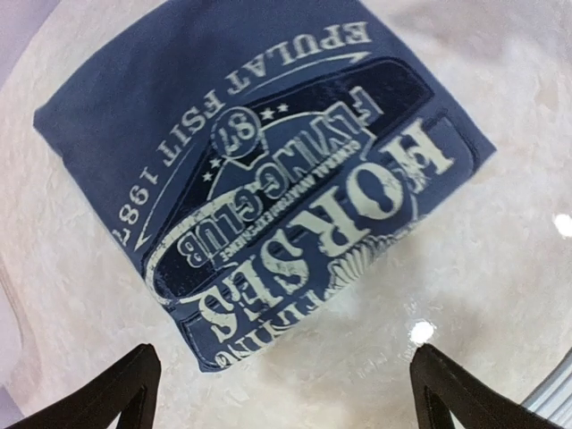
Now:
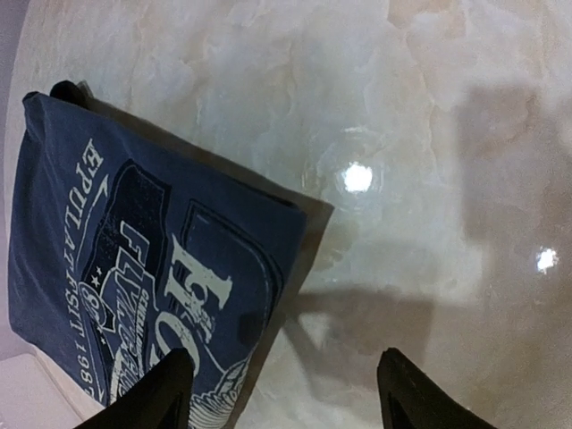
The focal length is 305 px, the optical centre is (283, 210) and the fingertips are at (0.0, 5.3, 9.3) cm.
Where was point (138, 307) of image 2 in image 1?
[338, 151]
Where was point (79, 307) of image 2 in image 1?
[199, 131]
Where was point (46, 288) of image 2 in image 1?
[157, 95]
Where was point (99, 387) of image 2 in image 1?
[144, 231]
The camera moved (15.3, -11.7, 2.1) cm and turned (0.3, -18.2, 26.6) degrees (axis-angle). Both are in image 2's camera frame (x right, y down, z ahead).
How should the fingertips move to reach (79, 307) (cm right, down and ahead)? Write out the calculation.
Same point in image 1: (199, 131)
Lens distortion: too large to triangulate
Estimated depth ~ 20.1 cm
Right of the camera ~ -16.7 cm
Down from the camera ~ 7.9 cm
From the fingertips = (right, down, depth) - fingertips = (-16.7, 7.9, 20.1) - (0.0, 5.3, 9.3) = (-16.7, 2.6, 10.8) cm
Is that point where the fingertips would close? no
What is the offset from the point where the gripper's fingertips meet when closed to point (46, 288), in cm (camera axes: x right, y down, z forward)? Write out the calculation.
Same point in image 1: (157, 95)
Lens distortion: too large to triangulate
Estimated depth ~ 20.6 cm
Right of the camera ~ -20.9 cm
Down from the camera ~ 6.9 cm
From the fingertips = (right, down, depth) - fingertips = (-20.9, 6.9, 20.6) - (0.0, 5.3, 9.3) = (-20.9, 1.6, 11.3) cm
Is that point where the fingertips would close? no
